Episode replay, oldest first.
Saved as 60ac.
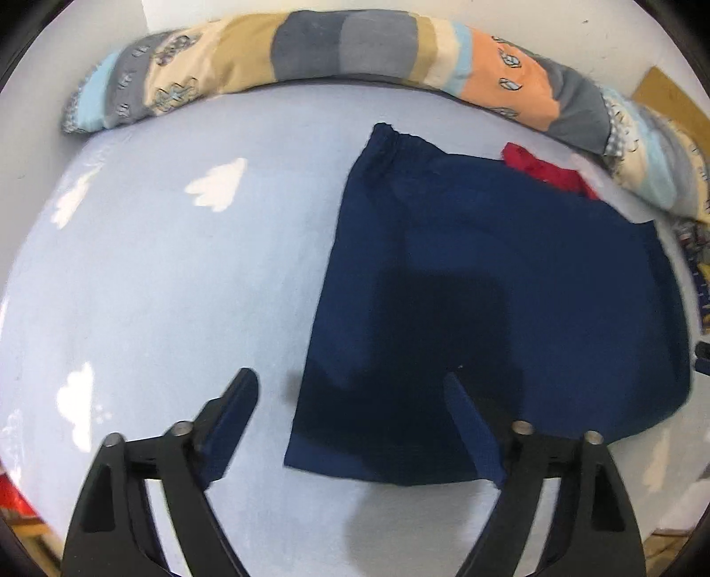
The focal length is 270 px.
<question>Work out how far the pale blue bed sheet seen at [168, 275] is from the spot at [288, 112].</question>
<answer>10.4 inches</answer>
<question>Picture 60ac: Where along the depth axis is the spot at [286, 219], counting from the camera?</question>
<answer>9.4 inches</answer>
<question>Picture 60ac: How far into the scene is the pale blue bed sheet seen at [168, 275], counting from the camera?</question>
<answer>8.4 inches</answer>
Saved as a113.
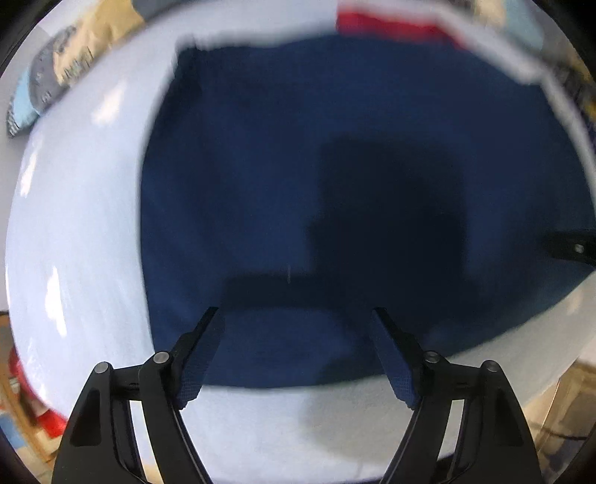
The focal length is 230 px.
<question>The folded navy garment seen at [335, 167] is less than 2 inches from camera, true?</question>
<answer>no</answer>
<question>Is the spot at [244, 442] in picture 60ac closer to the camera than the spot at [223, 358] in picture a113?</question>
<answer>no</answer>
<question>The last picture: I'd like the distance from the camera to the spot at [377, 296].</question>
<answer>5.0 inches</answer>
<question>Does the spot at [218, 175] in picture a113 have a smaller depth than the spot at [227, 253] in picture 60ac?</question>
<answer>yes</answer>
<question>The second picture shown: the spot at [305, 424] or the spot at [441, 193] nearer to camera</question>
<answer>the spot at [441, 193]</answer>
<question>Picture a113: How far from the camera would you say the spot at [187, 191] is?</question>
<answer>5.5 inches</answer>
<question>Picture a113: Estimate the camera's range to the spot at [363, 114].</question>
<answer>5.2 inches</answer>
